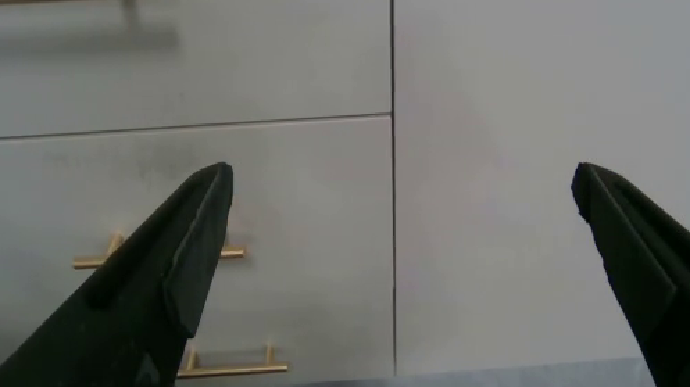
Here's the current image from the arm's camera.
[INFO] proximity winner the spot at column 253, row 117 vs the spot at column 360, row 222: spot at column 253, row 117
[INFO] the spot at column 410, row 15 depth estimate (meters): 0.26
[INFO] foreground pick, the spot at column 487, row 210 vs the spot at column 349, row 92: spot at column 349, row 92
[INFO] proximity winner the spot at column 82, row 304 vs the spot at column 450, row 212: spot at column 82, row 304
